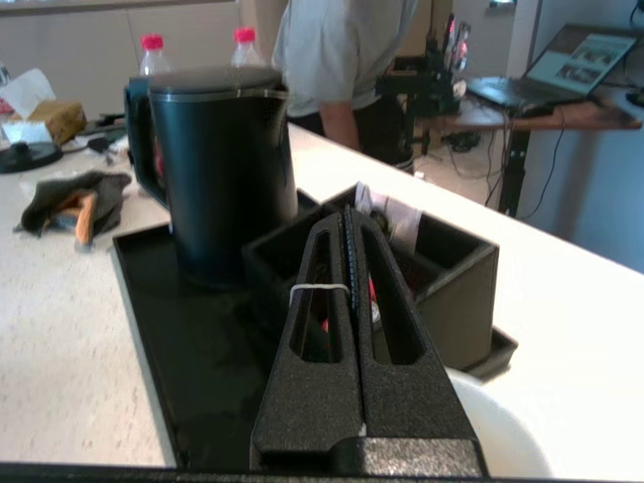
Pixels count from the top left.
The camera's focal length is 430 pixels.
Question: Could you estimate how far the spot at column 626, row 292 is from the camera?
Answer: about 38.1 centimetres

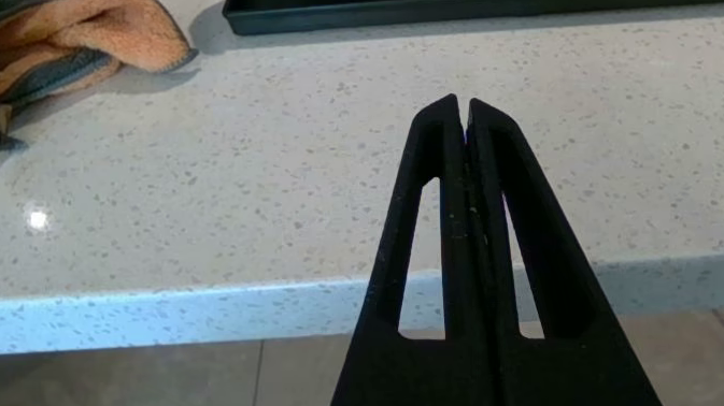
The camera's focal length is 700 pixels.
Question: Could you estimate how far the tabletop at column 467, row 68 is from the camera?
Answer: about 38.4 centimetres

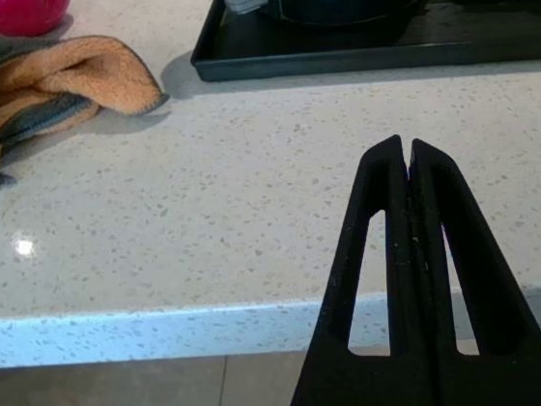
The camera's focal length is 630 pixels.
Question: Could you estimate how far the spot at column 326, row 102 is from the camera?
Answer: about 40.3 centimetres

